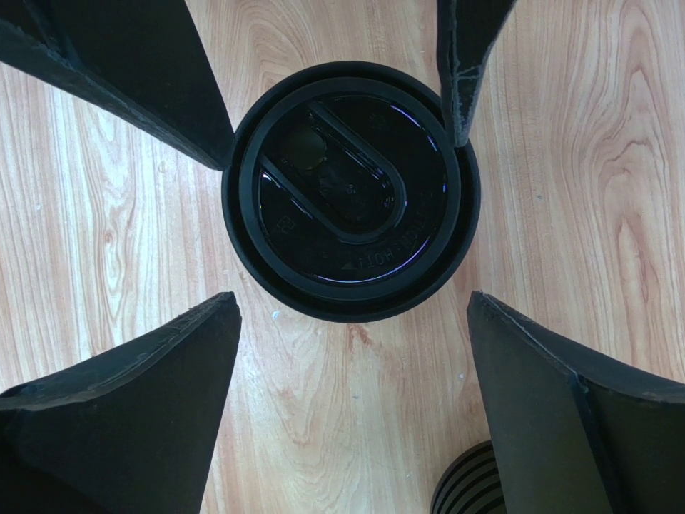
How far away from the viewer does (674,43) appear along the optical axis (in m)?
0.246

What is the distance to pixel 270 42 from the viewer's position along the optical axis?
0.250 m

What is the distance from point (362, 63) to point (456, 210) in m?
0.056

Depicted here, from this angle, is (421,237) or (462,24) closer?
(462,24)

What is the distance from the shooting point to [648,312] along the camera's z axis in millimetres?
249

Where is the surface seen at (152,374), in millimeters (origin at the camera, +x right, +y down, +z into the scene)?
(-36, 22, 89)

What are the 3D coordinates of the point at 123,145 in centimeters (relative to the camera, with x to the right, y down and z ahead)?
(-11.9, -6.0, 25.3)

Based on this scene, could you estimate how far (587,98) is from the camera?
0.248 metres

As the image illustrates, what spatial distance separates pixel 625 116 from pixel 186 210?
9.73 inches

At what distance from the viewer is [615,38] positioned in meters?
0.247

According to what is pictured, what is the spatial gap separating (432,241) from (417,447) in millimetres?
156

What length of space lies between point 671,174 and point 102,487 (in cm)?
29.3

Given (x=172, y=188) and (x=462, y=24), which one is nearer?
(x=462, y=24)

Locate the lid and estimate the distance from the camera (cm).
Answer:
(350,190), 14.6 cm

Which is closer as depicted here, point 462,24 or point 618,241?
point 462,24

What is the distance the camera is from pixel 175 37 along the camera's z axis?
11.3 cm

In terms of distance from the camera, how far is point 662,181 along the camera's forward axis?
24.8 cm

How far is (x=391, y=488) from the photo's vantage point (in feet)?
0.832
